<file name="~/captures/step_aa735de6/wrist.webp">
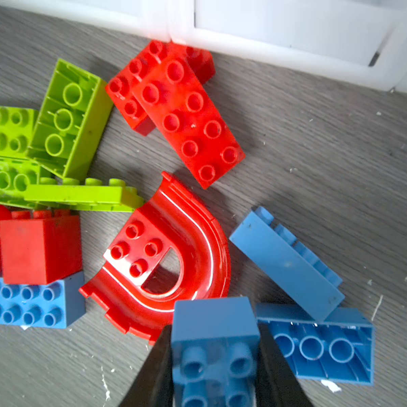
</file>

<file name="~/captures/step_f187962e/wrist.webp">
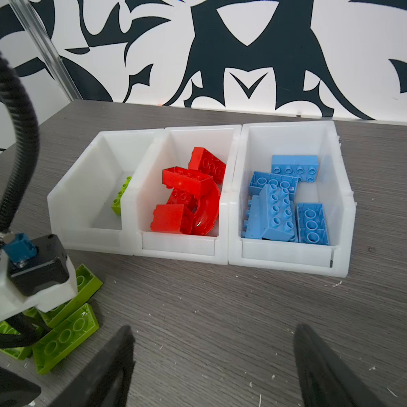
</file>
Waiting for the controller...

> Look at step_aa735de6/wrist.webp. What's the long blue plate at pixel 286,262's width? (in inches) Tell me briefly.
roughly 1.0 inches
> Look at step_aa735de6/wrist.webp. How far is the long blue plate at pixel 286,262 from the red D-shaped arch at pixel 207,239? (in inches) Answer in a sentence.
I'd say 1.9 inches.
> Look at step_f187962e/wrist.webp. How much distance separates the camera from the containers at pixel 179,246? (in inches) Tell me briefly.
Maybe 10.4 inches.
